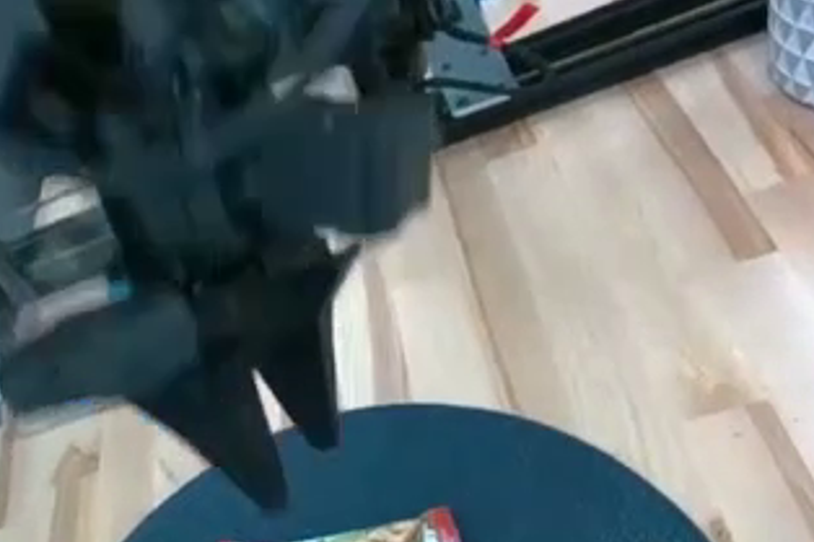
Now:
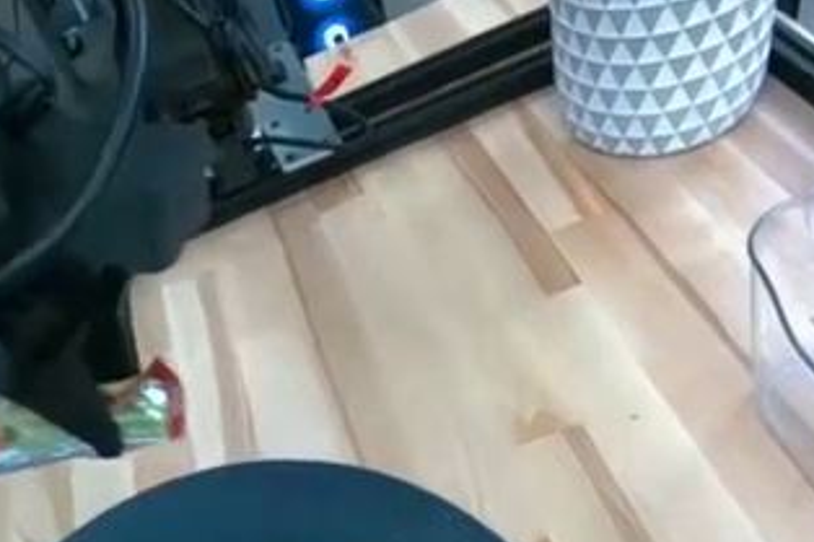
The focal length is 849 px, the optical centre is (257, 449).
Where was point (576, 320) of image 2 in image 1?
[769, 289]
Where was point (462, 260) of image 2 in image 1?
[643, 218]
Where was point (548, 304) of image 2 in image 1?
[737, 270]
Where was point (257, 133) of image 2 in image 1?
[429, 75]
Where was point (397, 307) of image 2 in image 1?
[568, 264]
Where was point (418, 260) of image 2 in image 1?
[594, 216]
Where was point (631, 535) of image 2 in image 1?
out of view
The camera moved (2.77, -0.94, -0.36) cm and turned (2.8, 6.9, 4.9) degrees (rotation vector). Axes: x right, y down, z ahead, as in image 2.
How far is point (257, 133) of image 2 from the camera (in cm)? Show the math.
Same point in image 1: (429, 75)
Lens distortion: small
Corrected for the turn = (429, 75) rotated by (-2.8, -6.9, -4.9) degrees = (293, 120)
Parallax in x = 293 - 257 = 36 px
Pixels from centre = 293 - 257 = 36 px
Depth = (focal length × move right - pixels from centre × move ahead) / parallax = (849 × 2.77 - 36 × (-0.36)) / 36 = (2351.73 - (-12.96)) / 36 = 2364.69 / 36 = 65.7 cm
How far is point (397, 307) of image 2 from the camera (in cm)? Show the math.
Same point in image 1: (568, 264)
Lens distortion: small
Corrected for the turn = (568, 264) rotated by (-2.8, -6.9, -4.9) degrees = (440, 292)
Parallax in x = 440 - 397 = 43 px
Pixels from centre = 440 - 257 = 183 px
Depth = (focal length × move right - pixels from centre × move ahead) / parallax = (849 × 2.77 - 183 × (-0.36)) / 43 = (2351.73 - (-65.88)) / 43 = 2417.61 / 43 = 56.2 cm
